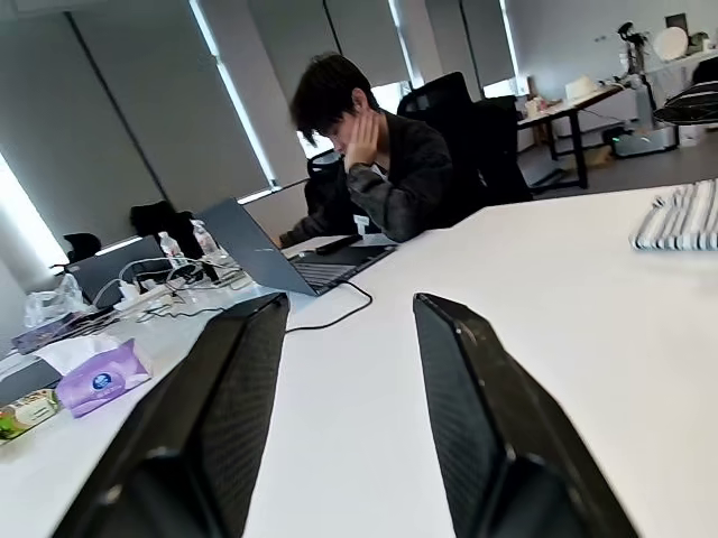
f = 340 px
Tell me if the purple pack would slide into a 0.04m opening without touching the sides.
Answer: no
